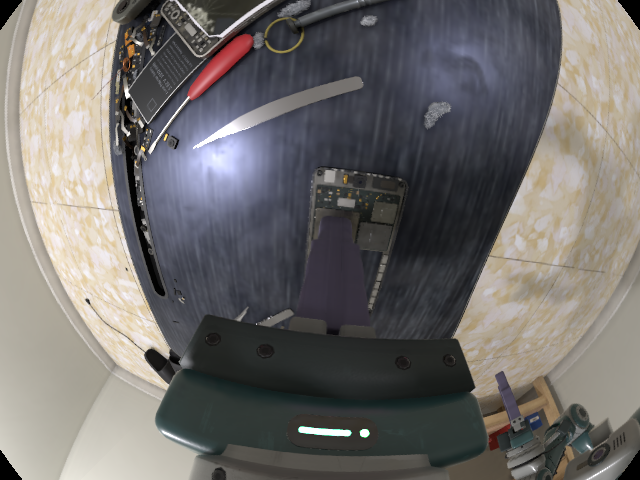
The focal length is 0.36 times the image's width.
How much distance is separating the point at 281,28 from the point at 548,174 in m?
0.656

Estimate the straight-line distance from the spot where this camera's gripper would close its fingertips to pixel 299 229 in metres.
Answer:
0.028

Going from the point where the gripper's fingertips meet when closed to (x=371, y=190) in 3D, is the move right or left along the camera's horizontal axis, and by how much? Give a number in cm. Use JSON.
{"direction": "right", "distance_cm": 2.5}

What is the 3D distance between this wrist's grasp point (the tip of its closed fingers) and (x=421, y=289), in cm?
10.3

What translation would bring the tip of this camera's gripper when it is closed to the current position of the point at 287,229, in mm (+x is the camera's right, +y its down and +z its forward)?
(-36, 1, 8)

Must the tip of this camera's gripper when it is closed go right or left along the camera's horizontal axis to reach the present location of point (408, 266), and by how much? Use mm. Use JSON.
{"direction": "right", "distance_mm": 64}

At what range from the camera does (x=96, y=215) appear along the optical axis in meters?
0.514

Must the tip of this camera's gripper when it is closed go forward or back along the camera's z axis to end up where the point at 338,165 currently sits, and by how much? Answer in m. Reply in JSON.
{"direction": "back", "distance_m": 0.018}

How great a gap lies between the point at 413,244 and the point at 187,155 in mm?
192

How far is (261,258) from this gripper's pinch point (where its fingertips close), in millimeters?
70

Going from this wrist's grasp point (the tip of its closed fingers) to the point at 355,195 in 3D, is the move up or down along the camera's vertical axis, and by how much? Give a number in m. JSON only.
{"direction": "up", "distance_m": 0.021}

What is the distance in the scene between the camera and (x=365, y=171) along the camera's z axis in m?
0.150

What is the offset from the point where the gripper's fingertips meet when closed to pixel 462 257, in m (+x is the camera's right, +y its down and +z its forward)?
(0.115, 0.025, 0.009)

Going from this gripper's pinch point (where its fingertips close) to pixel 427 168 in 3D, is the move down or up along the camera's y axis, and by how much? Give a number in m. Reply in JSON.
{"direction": "up", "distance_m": 0.041}

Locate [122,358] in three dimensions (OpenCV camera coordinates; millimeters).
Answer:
(-1461, 877, 1095)

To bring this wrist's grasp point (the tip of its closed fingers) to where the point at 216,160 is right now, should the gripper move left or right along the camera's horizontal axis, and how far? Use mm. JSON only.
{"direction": "left", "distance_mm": 88}

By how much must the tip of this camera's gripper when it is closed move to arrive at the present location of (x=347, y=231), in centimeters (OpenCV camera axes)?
(0.6, 0.4, -2.4)

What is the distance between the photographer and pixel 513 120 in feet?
0.380

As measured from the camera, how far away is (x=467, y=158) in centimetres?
13.7

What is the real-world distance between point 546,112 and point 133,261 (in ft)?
1.462
